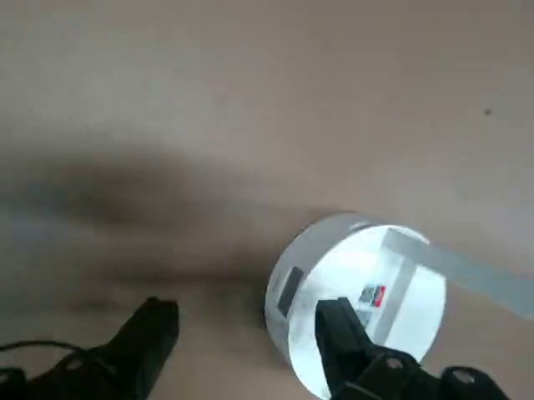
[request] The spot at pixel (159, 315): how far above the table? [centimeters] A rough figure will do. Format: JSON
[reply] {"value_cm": 6}
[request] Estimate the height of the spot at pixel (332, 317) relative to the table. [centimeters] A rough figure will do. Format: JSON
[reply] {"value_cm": 9}
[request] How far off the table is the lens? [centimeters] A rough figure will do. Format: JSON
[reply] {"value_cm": 18}
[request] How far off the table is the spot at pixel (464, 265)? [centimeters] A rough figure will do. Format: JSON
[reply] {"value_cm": 9}
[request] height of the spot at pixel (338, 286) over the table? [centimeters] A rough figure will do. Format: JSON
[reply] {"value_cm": 4}
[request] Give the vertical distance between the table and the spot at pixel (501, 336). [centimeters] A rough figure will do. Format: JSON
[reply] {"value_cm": 0}
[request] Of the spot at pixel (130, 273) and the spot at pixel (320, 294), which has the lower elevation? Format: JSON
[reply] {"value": "spot at pixel (130, 273)"}
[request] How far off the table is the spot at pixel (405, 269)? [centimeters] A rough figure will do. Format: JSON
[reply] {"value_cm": 3}
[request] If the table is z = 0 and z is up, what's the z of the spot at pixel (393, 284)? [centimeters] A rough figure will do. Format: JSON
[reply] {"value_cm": 3}
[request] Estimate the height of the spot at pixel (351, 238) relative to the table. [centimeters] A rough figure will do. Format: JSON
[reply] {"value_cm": 4}
